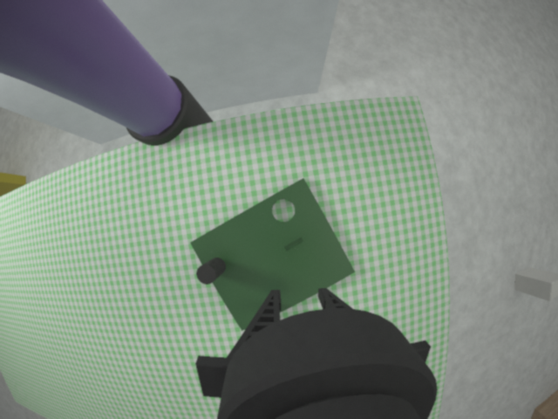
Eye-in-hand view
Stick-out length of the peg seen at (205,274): 4 cm
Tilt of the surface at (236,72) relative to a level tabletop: 90°
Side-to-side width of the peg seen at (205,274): 2 cm
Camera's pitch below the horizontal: 88°
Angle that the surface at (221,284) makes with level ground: 0°
